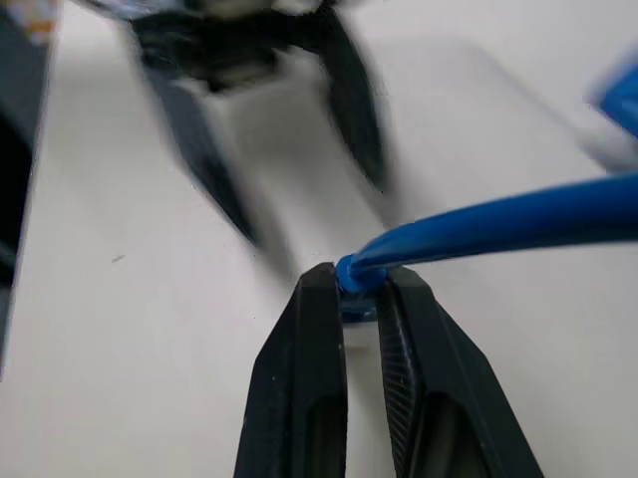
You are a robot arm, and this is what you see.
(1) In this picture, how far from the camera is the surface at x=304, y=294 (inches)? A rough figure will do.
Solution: 3 in
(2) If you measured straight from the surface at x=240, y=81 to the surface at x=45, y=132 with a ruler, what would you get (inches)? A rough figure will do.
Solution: 5 in
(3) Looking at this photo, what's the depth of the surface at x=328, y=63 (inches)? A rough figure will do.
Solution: 6 in
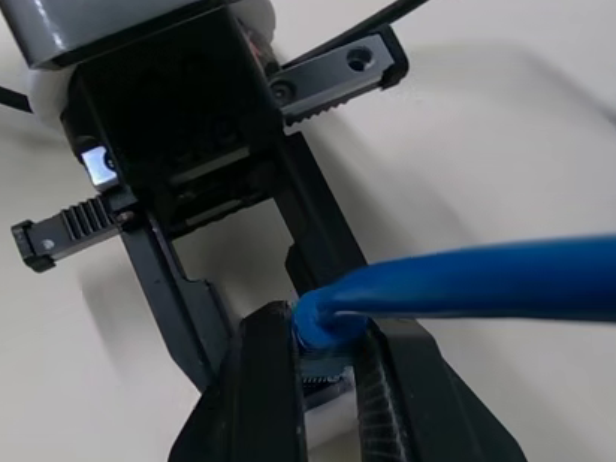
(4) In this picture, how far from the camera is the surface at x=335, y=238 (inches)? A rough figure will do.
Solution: 5 in
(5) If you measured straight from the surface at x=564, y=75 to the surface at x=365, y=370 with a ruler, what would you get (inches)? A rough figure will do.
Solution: 7 in
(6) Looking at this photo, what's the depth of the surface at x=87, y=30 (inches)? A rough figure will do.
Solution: 3 in
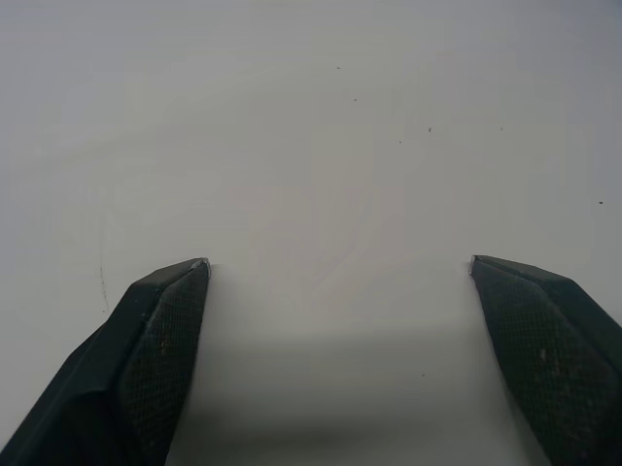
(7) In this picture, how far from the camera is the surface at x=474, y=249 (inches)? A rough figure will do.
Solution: 4 in
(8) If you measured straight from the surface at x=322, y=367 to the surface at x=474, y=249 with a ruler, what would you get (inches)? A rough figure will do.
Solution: 2 in
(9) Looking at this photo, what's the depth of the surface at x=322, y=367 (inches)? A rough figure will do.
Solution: 4 in
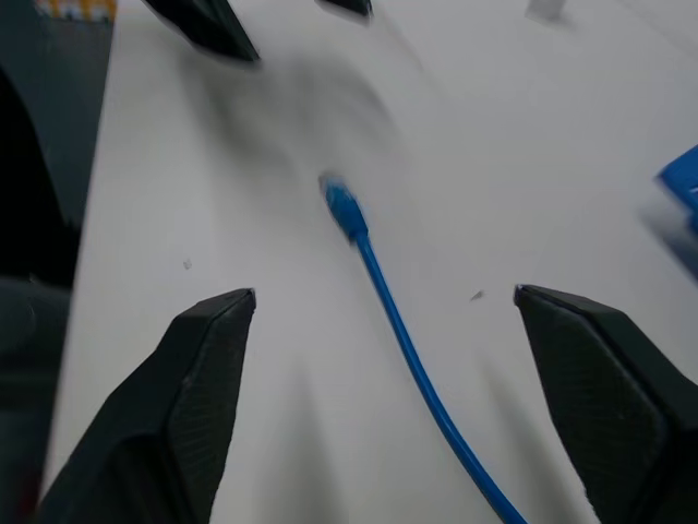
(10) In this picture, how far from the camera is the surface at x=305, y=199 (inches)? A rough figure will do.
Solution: 8 in
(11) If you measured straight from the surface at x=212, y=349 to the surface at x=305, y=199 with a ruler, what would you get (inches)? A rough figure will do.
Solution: 6 in
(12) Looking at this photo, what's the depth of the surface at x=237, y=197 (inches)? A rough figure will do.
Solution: 8 in
